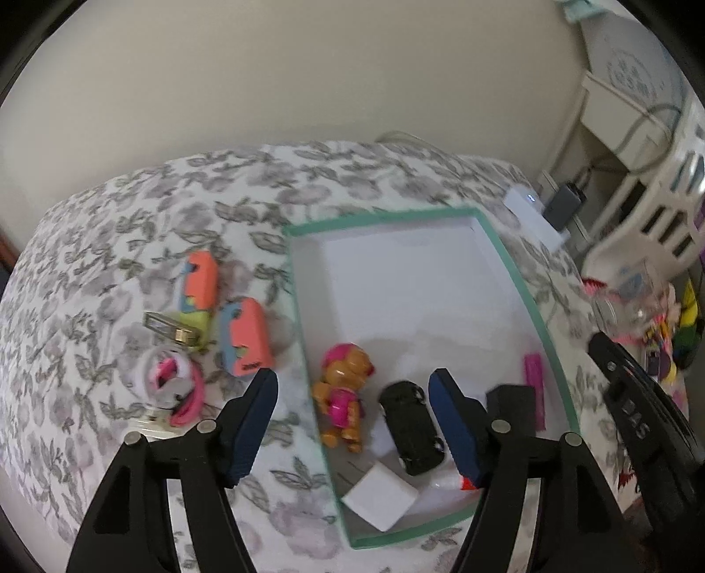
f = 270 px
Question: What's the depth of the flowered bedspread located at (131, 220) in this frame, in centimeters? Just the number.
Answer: 31.7

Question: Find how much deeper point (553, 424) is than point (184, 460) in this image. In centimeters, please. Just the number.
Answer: 14.5

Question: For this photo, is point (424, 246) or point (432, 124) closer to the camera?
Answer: point (424, 246)

